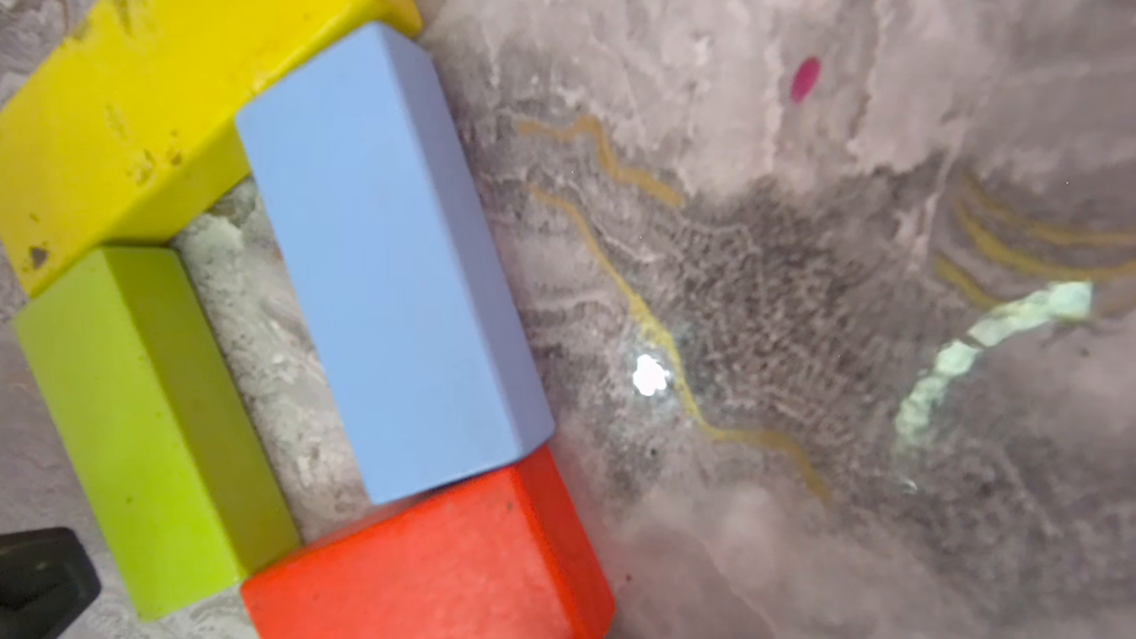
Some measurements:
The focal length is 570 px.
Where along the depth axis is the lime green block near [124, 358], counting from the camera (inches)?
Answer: 4.0
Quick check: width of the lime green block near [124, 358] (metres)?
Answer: 0.032
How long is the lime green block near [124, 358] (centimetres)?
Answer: 6.0
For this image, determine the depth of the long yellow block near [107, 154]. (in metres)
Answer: 0.096
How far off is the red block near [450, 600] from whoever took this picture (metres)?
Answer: 0.087
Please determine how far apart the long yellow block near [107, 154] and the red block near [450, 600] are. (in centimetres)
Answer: 9.0
